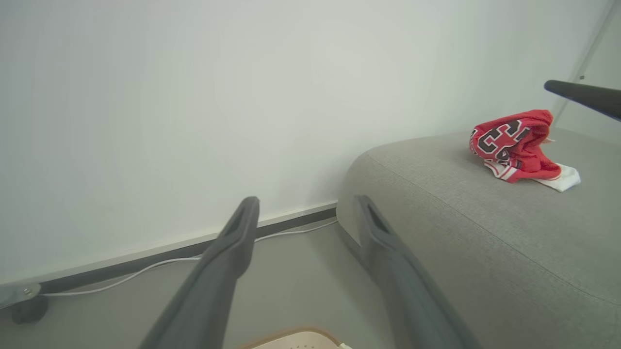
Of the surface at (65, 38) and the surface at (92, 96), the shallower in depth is the surface at (65, 38).
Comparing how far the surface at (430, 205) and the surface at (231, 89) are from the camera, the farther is the surface at (231, 89).
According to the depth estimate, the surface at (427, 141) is 63.1 cm from the camera.
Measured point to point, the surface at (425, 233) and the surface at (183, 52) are 57.4 cm apart.
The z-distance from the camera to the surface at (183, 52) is 44.0 cm.
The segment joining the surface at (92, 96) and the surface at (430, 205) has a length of 65.3 cm.
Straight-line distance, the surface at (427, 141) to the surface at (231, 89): 50.7 cm.
